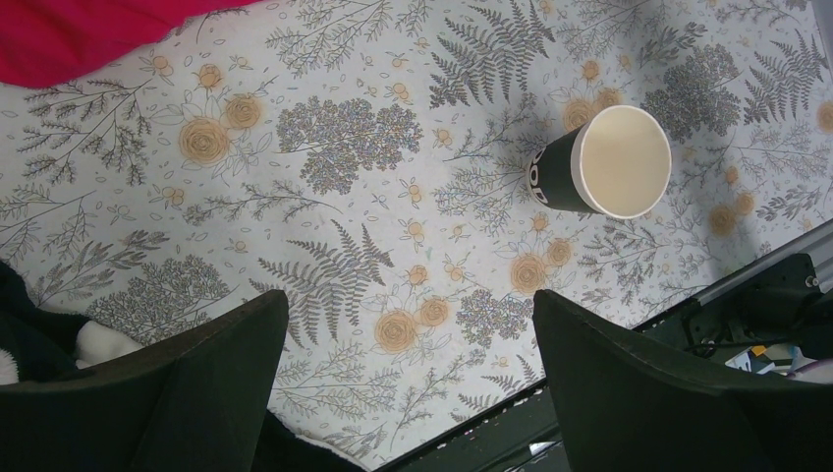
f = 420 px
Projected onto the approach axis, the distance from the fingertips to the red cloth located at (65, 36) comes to 0.23 m.
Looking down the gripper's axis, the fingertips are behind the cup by 0.21 m.
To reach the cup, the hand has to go right.
